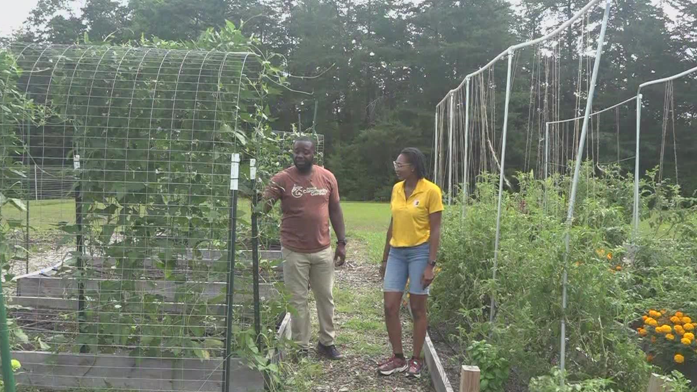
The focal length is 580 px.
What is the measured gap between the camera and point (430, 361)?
441 cm

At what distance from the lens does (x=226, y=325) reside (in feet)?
10.9

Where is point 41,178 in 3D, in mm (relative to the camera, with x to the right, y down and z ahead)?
(-2039, -120, 3811)

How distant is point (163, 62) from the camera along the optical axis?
11.8ft

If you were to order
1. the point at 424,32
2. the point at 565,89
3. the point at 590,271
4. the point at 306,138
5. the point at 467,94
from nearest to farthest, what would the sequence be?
the point at 590,271
the point at 306,138
the point at 467,94
the point at 565,89
the point at 424,32

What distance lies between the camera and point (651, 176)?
7.64m

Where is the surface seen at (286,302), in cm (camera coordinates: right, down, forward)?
(-44, 75, 406)

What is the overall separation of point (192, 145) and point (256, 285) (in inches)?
41.4

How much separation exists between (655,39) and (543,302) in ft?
94.9

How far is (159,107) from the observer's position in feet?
11.7

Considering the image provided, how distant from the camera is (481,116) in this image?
591 cm

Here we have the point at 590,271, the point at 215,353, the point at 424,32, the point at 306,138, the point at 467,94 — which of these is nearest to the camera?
the point at 590,271

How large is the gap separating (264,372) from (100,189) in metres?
1.58

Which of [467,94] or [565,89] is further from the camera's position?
[565,89]

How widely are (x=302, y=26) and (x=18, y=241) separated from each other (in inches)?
1262

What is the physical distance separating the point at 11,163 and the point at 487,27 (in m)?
30.8

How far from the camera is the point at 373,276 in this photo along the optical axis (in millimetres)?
8527

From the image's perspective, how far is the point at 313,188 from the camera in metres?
4.47

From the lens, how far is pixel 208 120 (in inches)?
142

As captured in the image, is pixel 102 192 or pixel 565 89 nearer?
pixel 102 192

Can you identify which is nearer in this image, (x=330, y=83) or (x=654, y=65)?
(x=654, y=65)

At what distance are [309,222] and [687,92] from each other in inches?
967

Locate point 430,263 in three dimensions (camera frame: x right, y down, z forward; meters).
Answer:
(0.58, 0.48, 4.06)
